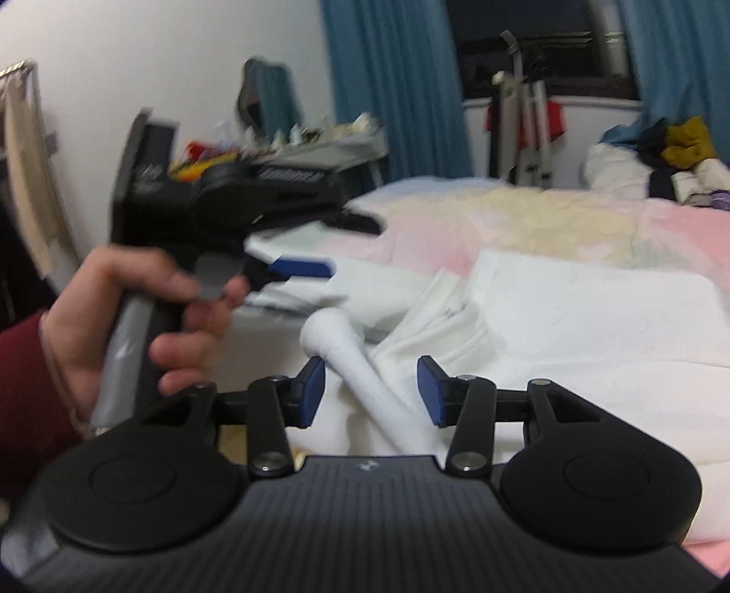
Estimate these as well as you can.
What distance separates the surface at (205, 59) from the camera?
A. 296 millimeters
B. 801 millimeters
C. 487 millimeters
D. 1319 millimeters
D
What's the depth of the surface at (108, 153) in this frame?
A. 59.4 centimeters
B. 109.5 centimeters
B
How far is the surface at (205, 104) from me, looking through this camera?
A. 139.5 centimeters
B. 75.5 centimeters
A
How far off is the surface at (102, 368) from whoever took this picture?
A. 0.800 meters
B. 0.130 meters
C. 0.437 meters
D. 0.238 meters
B
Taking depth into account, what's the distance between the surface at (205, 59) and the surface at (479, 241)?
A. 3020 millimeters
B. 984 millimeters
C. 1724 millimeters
C
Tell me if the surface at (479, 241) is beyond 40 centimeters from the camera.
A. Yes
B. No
A
